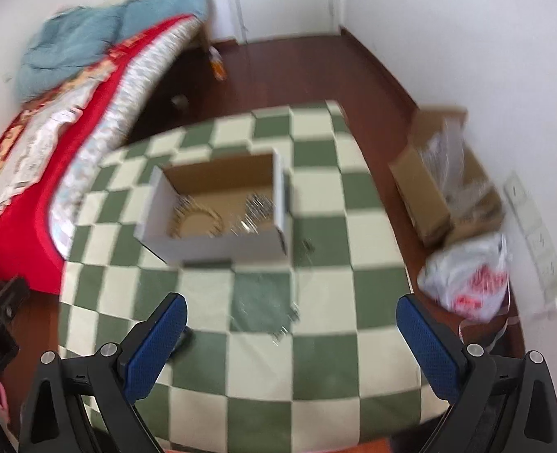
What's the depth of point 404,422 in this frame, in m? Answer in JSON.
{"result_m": 0.195}
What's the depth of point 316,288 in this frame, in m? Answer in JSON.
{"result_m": 0.293}
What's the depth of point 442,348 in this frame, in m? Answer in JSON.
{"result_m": 0.063}
